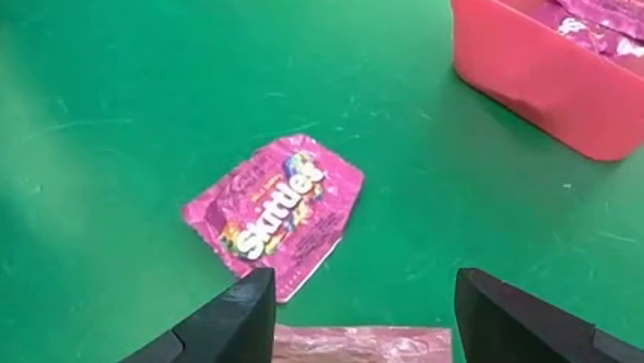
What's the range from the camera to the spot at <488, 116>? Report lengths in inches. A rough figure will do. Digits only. 11
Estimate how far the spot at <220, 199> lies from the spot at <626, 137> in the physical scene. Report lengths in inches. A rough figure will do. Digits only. 8
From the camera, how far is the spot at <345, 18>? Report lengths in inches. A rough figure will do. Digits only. 13
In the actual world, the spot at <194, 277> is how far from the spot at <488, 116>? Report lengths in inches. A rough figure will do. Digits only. 7
